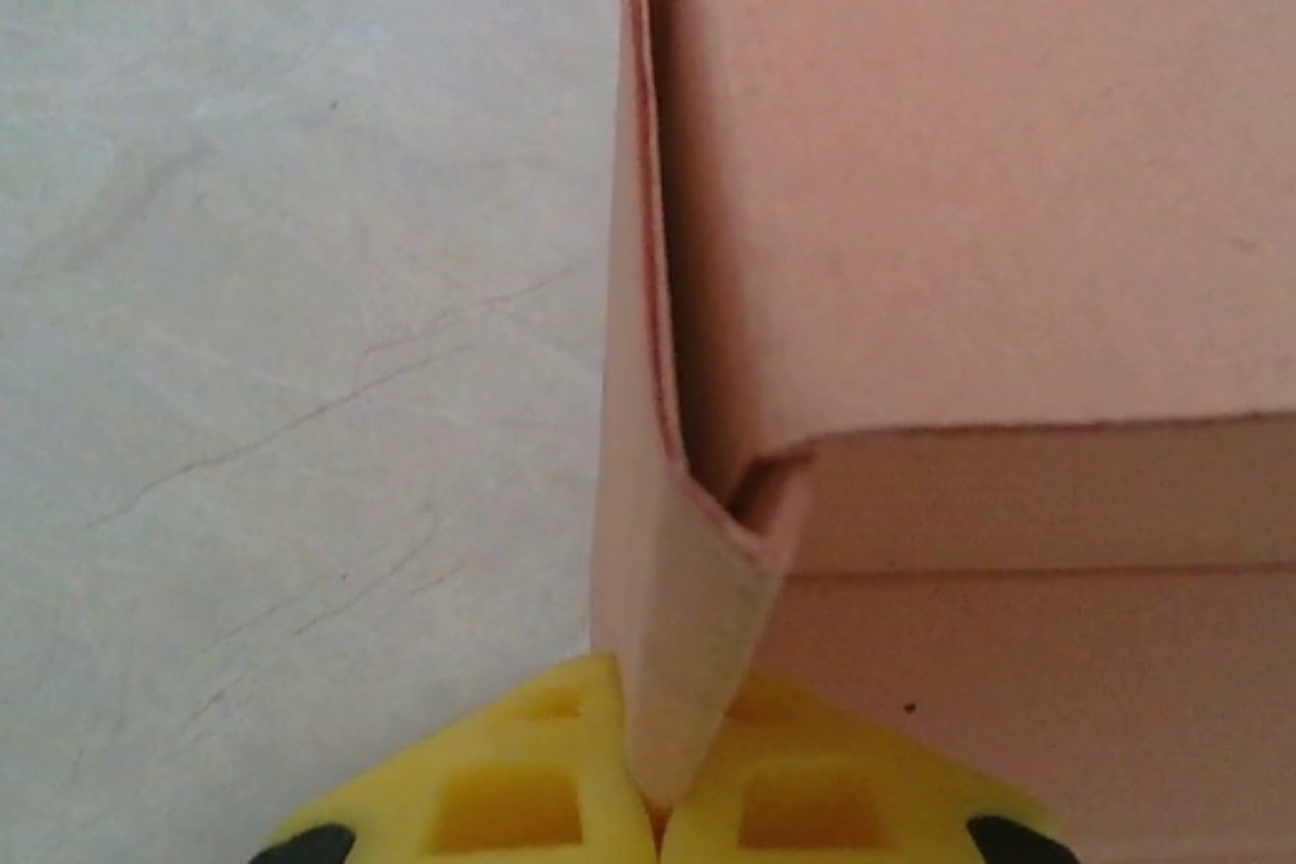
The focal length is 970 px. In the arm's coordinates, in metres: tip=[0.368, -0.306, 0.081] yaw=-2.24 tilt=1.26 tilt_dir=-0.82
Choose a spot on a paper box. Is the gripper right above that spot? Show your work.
Paper box: at (1057, 176)
Going straight down, the gripper lands at: (655, 718)
Offset right in the picture ≈ -0.006 m, ignoring height (the point only appears right of the landing spot because of the viewpoint)
Offset up in the picture ≈ 0.004 m
Picture right, in the arm's axes = (cos(yaw), sin(yaw)) = (cos(-2.24), sin(-2.24)) = (-0.620, -0.784)
Picture up, in the arm's axes = (-sin(yaw), cos(yaw)) = (0.784, -0.620)
Move = offset right × picture right + offset up × picture up = -0.006 × (-0.620, -0.784) + 0.004 × (0.784, -0.620) = (0.007, 0.002) m
Goal = tip + move = (0.368, -0.306) + (0.007, 0.002) = (0.375, -0.304) m
Length of the move = √(0.007² + 0.002²) = 0.007 m
Lined up (within 0.02 m)? 0.007 < 0.02, so yes
